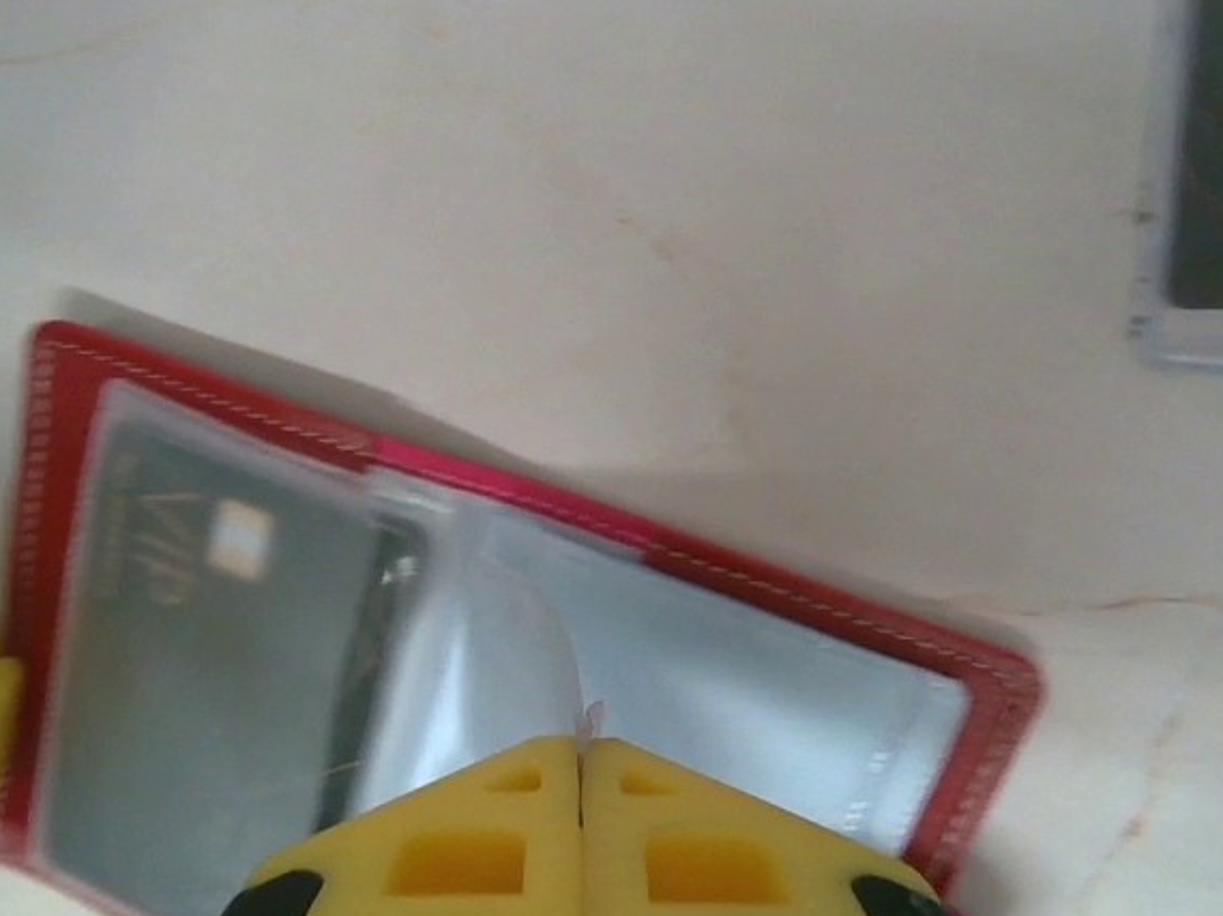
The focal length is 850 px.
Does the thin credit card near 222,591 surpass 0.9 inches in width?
Yes

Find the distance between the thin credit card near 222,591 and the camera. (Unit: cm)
Roughly 13.1 centimetres.

